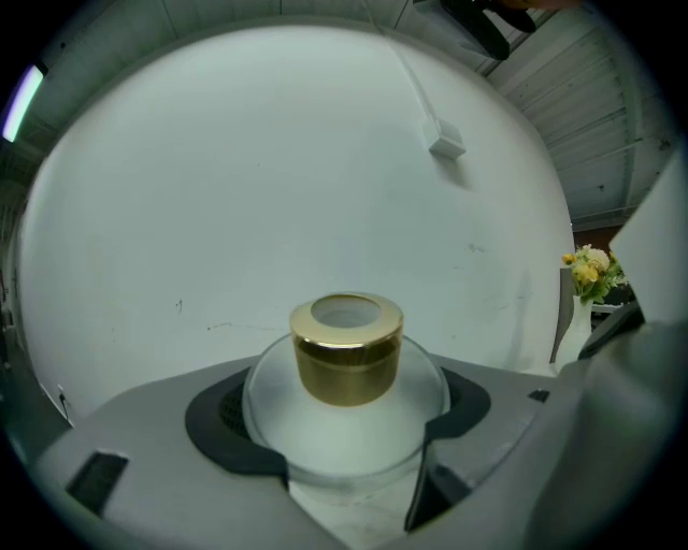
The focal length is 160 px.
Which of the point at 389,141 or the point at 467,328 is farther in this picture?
the point at 467,328

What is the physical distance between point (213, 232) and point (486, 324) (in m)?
0.586

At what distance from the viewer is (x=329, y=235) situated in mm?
238

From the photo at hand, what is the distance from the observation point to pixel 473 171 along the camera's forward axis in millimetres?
315

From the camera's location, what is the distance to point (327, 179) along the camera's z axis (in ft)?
0.779

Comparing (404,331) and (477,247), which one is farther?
(477,247)

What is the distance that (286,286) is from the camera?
22.4 cm

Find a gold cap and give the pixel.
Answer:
[346, 348]

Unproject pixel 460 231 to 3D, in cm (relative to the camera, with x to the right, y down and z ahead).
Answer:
(24.4, -9.2, 29.3)

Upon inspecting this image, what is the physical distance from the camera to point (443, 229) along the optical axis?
0.282 m

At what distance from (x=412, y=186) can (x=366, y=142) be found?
121 millimetres

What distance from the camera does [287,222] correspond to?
22.5 centimetres

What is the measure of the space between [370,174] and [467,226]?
0.238 m

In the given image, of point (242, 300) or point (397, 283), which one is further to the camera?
point (397, 283)

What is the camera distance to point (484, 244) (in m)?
0.311

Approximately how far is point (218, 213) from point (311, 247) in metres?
0.156

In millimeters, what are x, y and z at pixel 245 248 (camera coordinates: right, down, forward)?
(-143, -39, 213)

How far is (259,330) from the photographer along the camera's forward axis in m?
0.216
